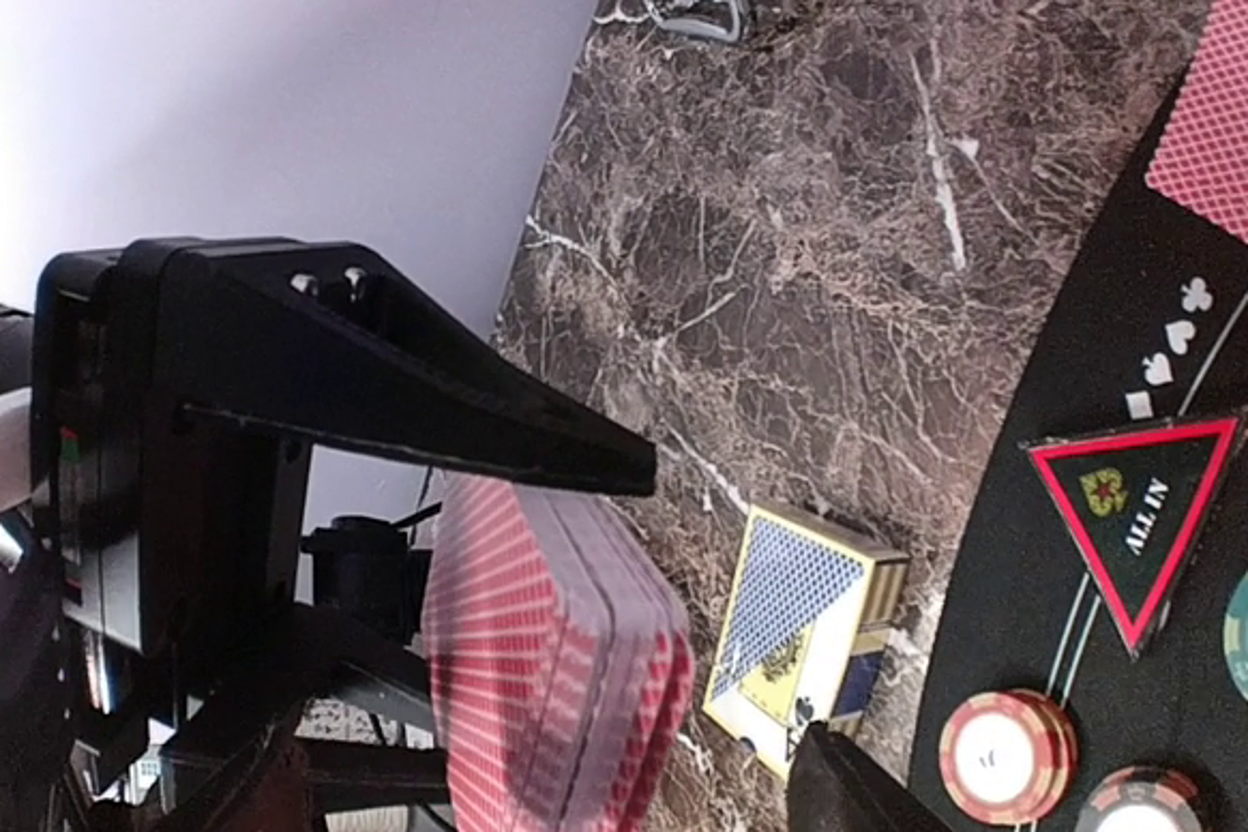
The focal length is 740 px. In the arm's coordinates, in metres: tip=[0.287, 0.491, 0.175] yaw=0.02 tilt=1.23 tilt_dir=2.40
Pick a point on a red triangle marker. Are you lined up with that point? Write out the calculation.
Red triangle marker: pixel (1131, 489)
Spot straight below the gripper: (548, 777)
Gap right in the image ≈ 0.028 m
Gap up in the image ≈ 0.041 m
Image right, in the arm's axes = (cos(yaw), sin(yaw)) = (cos(0.02), sin(0.02)) = (1.000, 0.020)
Image up, in the arm's axes = (-sin(yaw), cos(yaw)) = (-0.020, 1.000)
Move = gap right × image right + gap up × image up = 0.028 × (1.000, 0.020) + 0.041 × (-0.020, 1.000) = (0.027, 0.042) m
New position = tip + move = (0.287, 0.491) + (0.027, 0.042) = (0.314, 0.533) m
Distance to move = √(0.027² + 0.042²) = 0.050 m
Lined up (within 0.02 m)? 0.050 ≥ 0.02, so no
